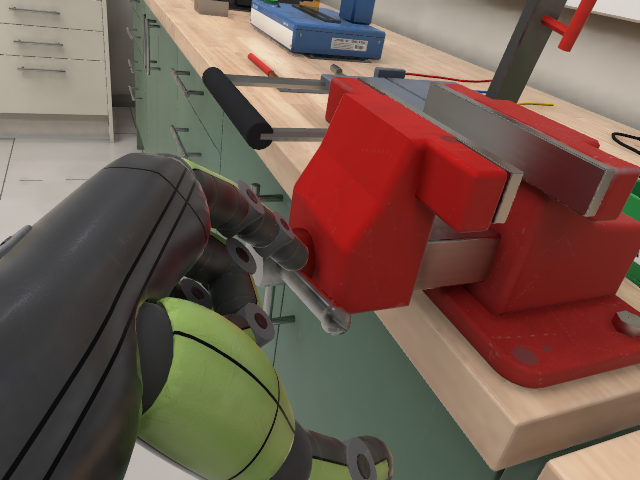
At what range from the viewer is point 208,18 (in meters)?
1.229

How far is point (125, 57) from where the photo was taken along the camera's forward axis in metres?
3.122

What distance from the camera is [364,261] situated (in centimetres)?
24.3

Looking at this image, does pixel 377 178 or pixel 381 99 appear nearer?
pixel 377 178

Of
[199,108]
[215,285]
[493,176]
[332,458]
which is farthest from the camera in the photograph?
[199,108]

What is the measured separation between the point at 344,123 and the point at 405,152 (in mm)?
56

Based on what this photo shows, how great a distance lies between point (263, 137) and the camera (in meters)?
0.416

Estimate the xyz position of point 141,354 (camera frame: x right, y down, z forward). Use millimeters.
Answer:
(-32, 21, 91)

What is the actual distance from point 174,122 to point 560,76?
39.41 inches

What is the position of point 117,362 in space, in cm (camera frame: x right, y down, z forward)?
(-3.3, 2.0, 8.2)

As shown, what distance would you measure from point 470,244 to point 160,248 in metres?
0.218

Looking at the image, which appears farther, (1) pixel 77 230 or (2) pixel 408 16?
(2) pixel 408 16

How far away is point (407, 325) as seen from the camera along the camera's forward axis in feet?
1.118

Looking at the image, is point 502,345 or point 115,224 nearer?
point 115,224

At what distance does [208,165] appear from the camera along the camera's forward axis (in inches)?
42.40

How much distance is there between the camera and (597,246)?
307 mm

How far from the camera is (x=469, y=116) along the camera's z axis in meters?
0.301

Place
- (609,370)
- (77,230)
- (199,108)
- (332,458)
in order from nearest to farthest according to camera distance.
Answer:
(77,230) → (332,458) → (609,370) → (199,108)

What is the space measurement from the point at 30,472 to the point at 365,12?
3.702 ft

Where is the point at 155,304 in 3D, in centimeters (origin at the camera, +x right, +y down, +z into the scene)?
(-3.3, 1.3, 10.2)

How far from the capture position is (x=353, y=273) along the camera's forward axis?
0.244m

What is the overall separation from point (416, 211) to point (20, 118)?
285.3 cm
